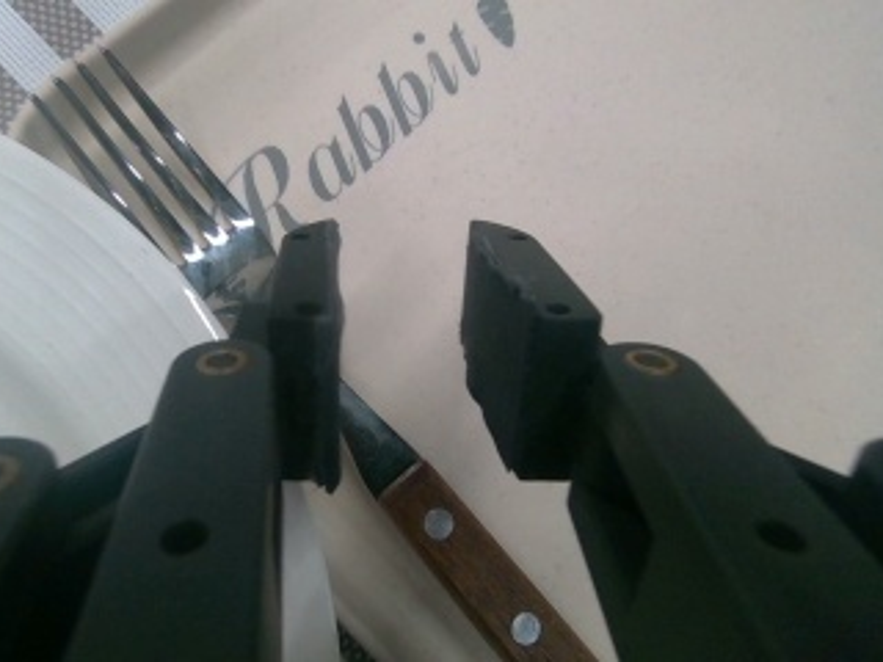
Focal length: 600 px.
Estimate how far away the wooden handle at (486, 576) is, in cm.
11.8
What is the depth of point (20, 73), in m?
0.141
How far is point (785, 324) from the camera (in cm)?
14.5
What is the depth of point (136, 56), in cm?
13.9
